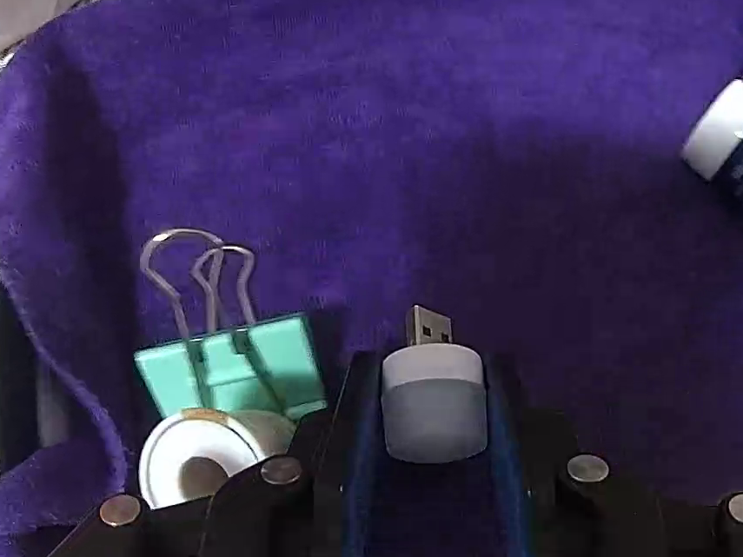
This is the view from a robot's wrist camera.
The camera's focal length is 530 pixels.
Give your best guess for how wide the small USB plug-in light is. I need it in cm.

2.1

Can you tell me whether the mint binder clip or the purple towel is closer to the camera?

mint binder clip

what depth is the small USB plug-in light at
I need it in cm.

10.6

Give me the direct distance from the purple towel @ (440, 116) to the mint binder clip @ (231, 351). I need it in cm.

10.3

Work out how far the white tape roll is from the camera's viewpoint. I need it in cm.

8.8

